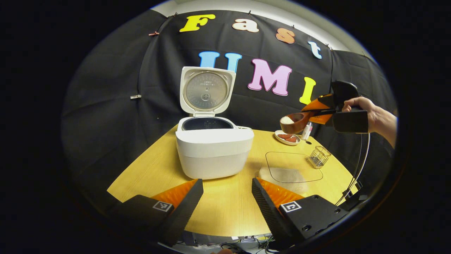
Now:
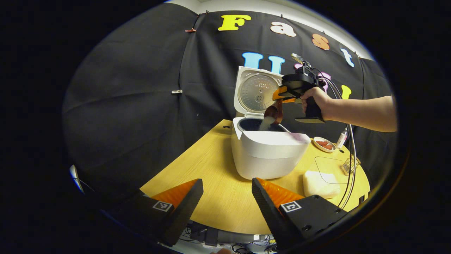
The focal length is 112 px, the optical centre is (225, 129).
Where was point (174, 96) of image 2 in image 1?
[133, 101]
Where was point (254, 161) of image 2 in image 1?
[192, 161]
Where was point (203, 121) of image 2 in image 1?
[163, 124]
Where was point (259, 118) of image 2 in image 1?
[208, 117]
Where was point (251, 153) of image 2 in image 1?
[185, 153]
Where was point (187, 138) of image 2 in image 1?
[150, 142]
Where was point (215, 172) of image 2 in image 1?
[164, 174]
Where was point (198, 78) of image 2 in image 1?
[156, 81]
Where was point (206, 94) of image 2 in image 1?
[163, 97]
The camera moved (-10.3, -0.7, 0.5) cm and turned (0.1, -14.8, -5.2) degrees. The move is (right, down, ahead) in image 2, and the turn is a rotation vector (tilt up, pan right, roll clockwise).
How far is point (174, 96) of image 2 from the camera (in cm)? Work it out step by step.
In image 1: (133, 101)
Lens distortion: too large to triangulate
Depth by eye: about 81.3 cm
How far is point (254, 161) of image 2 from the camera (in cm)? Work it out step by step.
In image 1: (192, 161)
Lens distortion: too large to triangulate
Depth by eye: about 29.5 cm
